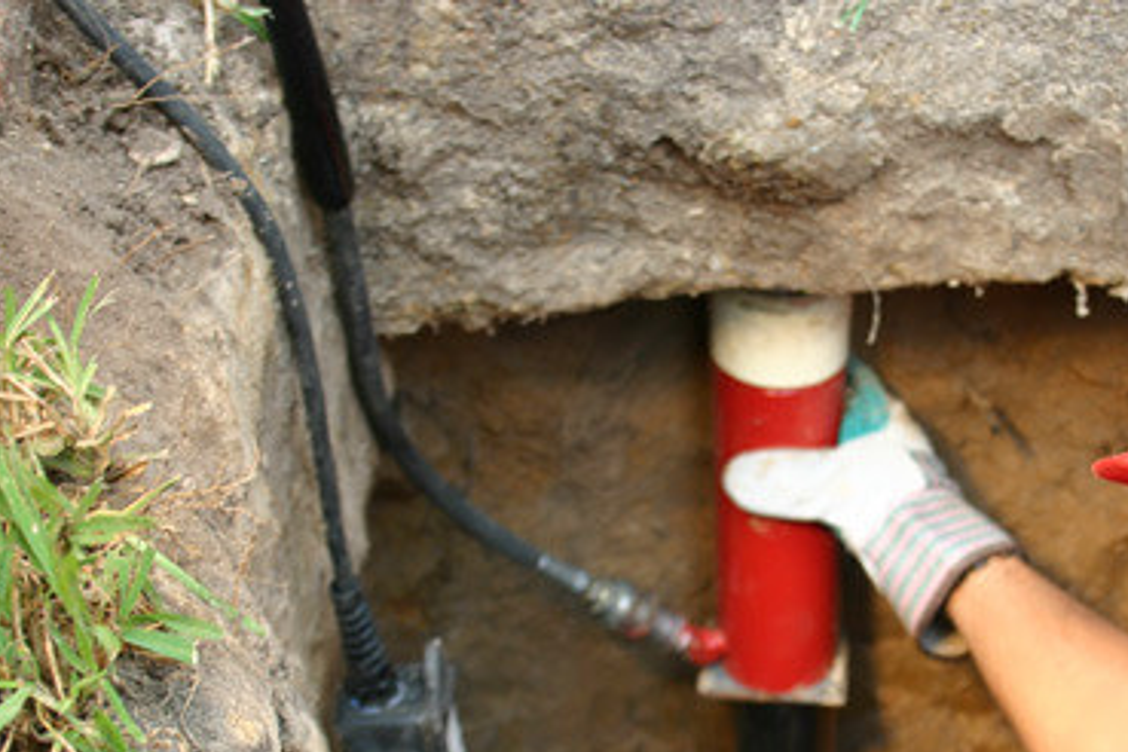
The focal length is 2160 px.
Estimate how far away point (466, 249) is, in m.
1.570
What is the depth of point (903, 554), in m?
1.692
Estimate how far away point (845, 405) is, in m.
1.760
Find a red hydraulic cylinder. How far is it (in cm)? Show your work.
Position in the image: (777, 414)
Edges: (777, 294), (781, 695)
Size in the image = √((781 - 777)² + (695 - 294)²) = 401 px
Real size ≈ 31.8 cm
Depth = focal length · real size / size in the image = 2160 · 31.8 / 401 = 171.3 cm
